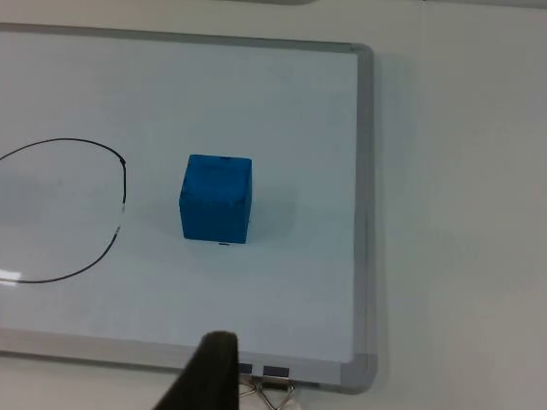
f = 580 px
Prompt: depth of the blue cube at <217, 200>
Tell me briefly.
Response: Looks like 0.426 m.

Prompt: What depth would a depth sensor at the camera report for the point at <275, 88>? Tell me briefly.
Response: Estimated at 0.592 m.

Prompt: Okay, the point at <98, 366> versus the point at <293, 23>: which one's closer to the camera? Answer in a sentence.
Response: The point at <98, 366> is closer.

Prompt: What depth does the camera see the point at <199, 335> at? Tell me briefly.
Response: Looks like 0.412 m.

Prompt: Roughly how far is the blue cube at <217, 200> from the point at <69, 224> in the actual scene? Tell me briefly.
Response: Around 0.136 m.

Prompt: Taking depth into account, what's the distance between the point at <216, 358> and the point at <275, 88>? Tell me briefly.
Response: Close to 0.510 m.

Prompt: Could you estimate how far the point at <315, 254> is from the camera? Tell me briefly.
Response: Somewhere near 0.458 m.

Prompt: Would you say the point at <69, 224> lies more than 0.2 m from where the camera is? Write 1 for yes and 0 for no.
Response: 1

